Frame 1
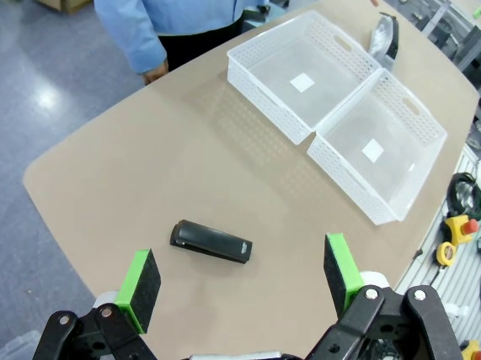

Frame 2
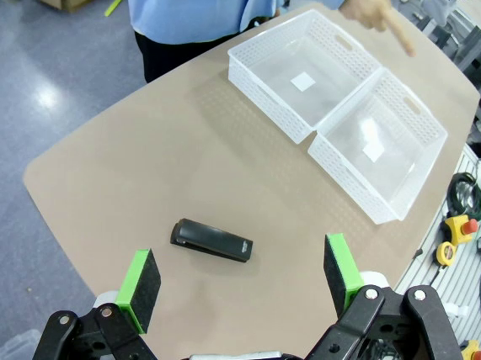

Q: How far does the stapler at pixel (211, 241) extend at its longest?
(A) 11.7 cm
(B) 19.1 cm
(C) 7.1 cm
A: A
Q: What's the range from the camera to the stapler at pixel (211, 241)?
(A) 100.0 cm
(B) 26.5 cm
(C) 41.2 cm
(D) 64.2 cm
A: C
